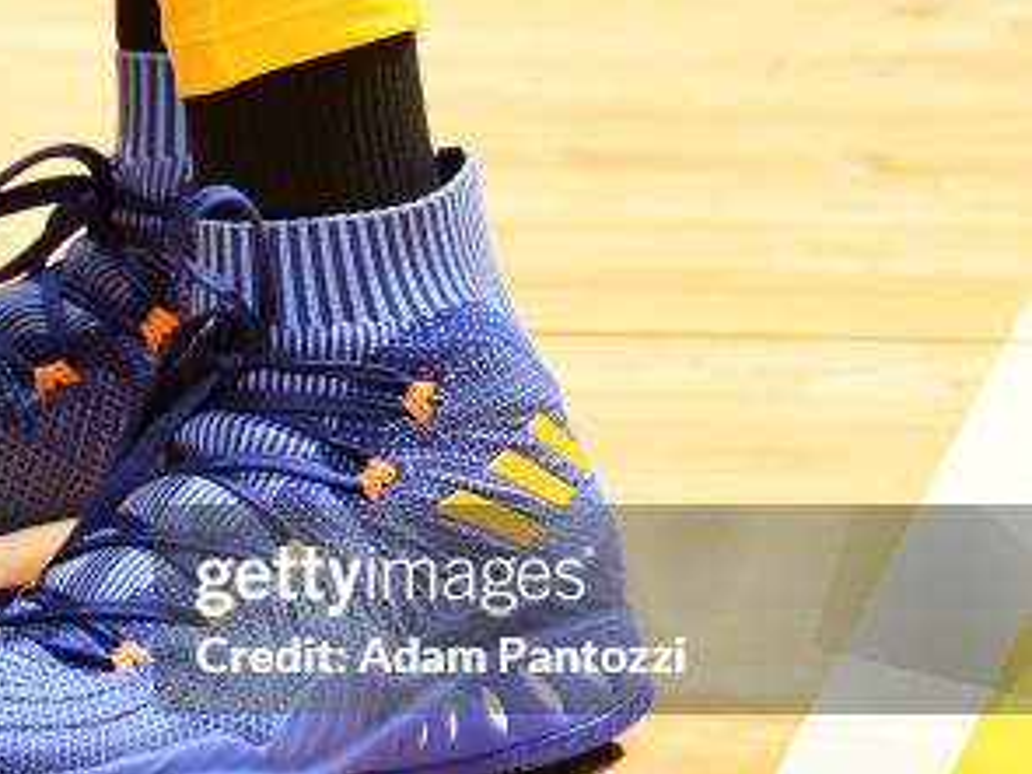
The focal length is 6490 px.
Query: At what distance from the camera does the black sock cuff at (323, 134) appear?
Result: Measured from the camera, the black sock cuff at (323, 134) is 2.41 m away.
